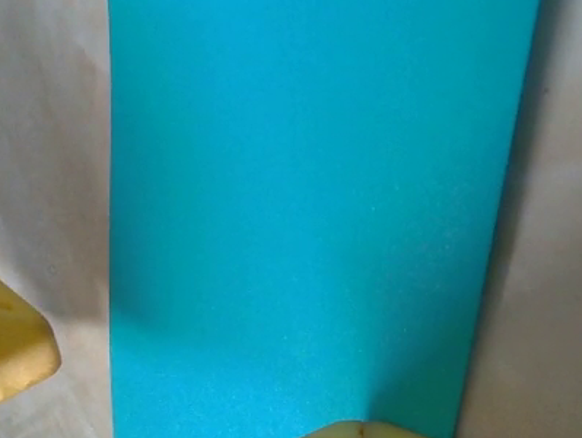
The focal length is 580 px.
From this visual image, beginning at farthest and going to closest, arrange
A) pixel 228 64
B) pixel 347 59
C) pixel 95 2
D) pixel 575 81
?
1. pixel 95 2
2. pixel 228 64
3. pixel 347 59
4. pixel 575 81

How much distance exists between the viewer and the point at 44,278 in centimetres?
19.6

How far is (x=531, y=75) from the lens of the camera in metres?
0.061

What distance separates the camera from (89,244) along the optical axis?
16.2cm

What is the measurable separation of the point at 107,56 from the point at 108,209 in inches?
1.48

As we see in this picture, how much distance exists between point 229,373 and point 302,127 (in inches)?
2.22

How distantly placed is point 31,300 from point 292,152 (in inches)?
6.07

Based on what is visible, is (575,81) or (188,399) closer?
(575,81)

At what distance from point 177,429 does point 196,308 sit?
38 mm

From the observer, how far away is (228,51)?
0.099 meters

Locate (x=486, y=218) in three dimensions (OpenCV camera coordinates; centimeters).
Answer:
(2.4, 0.0, 6.8)

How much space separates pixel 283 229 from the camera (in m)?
0.097

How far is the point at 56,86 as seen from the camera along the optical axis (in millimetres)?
158

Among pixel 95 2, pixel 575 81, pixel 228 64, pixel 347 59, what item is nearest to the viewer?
pixel 575 81

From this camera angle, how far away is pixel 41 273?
0.196m

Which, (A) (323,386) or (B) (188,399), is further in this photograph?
(B) (188,399)

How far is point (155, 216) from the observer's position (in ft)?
0.424

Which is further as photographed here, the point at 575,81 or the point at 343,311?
the point at 343,311

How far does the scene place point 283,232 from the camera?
9.7 centimetres

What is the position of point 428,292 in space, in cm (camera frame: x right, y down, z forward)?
(1.9, 1.0, 7.7)

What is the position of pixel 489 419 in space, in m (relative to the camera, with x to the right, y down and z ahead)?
(0.027, 0.027, 0.074)

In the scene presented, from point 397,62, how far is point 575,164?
0.087 ft

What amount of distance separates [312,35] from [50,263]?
0.136m
